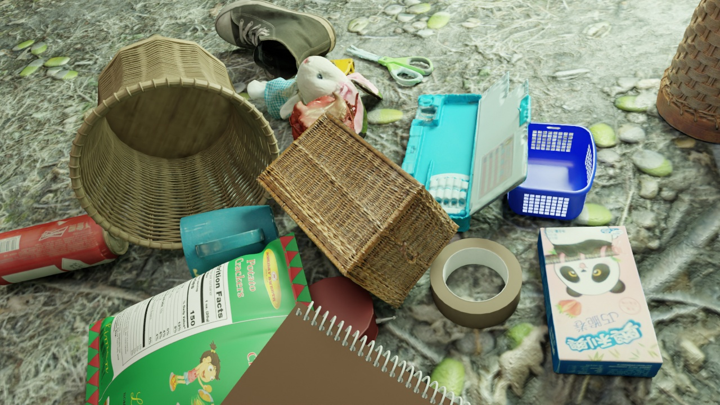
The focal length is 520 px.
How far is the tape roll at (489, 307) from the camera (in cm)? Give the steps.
Edge pixels: (430, 283), (521, 283)
Real size across the line of sight: about 9.7 cm
Apparent size = 521 - 430 = 91 px
Depth = focal length * real size / apparent size = 520 * 9.7 / 91 = 55.4 cm
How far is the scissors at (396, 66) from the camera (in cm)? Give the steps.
Edge pixels: (346, 52), (433, 67)
Real size across the line of sight: about 14.7 cm
Apparent size = sqrt((433 - 346)^2 + (67 - 52)^2) = 88 px
Depth = focal length * real size / apparent size = 520 * 14.7 / 88 = 86.9 cm
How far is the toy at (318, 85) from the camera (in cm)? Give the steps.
Edge pixels: (246, 88), (364, 108)
Real size across the line of sight: about 17.9 cm
Apparent size = sqrt((364 - 246)^2 + (108 - 88)^2) = 120 px
Depth = focal length * real size / apparent size = 520 * 17.9 / 120 = 77.6 cm
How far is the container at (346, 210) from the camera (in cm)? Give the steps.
Edge pixels: (293, 140), (425, 272)
Real size across the line of sight: about 20.3 cm
Apparent size = sqrt((425 - 293)^2 + (272 - 140)^2) = 187 px
Depth = focal length * real size / apparent size = 520 * 20.3 / 187 = 56.4 cm
